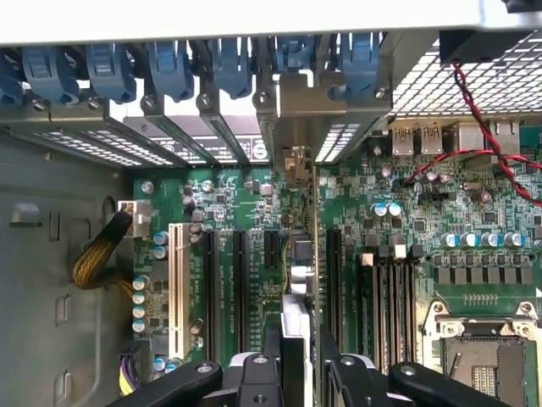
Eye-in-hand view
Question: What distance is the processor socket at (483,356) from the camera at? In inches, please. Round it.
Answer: 8

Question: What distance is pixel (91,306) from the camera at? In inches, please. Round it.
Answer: 8

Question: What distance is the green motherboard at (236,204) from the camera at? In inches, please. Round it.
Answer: 9

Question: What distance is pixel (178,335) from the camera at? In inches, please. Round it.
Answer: 8

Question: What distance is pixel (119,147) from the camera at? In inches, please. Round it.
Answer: 7

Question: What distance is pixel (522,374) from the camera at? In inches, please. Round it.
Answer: 8

